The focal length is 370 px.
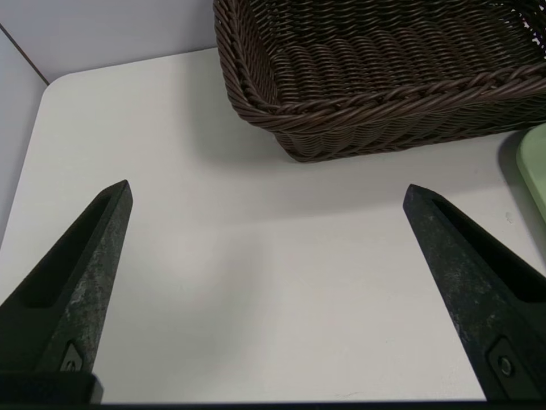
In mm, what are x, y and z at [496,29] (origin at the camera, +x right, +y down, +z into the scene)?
(201, -159, 350)

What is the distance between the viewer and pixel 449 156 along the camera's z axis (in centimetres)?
30.5

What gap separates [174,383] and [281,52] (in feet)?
1.006

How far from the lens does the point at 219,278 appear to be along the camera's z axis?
27.3 cm

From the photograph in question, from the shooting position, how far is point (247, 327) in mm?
256

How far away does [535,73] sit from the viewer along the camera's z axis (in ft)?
0.705

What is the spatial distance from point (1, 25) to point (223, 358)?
1.246 ft

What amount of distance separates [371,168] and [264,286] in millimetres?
129

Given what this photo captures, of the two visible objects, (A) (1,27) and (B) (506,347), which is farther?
(A) (1,27)

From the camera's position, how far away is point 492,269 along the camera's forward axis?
0.091 metres

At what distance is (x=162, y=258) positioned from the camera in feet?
0.932

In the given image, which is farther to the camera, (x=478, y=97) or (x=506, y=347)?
(x=478, y=97)

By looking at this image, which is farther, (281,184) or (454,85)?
(281,184)

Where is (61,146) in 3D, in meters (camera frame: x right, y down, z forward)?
(-0.212, -0.059, 0.347)

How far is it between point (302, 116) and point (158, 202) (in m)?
0.159

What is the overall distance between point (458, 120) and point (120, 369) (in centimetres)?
29.4

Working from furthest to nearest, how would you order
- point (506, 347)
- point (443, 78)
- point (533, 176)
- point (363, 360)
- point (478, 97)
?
point (443, 78) > point (533, 176) > point (363, 360) > point (478, 97) > point (506, 347)

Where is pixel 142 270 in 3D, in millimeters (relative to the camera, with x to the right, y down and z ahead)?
(-103, 51, 281)

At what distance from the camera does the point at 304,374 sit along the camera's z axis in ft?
0.788

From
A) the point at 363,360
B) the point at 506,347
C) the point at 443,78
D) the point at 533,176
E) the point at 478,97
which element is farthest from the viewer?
the point at 443,78

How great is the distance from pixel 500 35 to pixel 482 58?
0.035 meters

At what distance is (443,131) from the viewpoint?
0.948ft

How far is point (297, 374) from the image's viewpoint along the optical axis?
0.789ft
